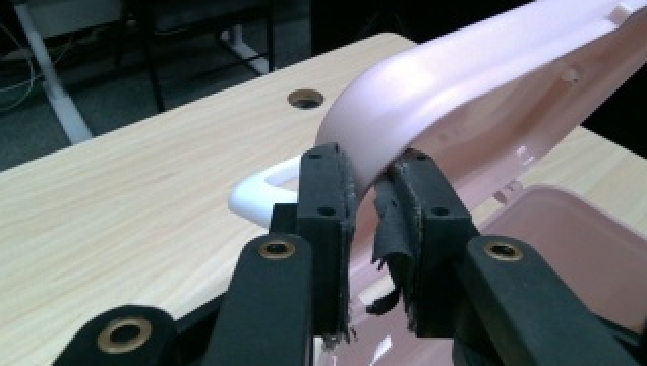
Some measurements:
Input: How far is the point at (532, 253) from where the picture was taken? Reply in plain English.
Output: The picture puts the point at (532, 253) at a depth of 2.8 inches.
Input: What's the distance to the point at (471, 247) from the camera position? Reply in plain English.
Output: As far as I can tell, the point at (471, 247) is 2.8 inches from the camera.
Input: Distance of the point at (580, 214) from the lens? Reply in plain English.
Output: The point at (580, 214) has a depth from the camera of 11.7 inches.
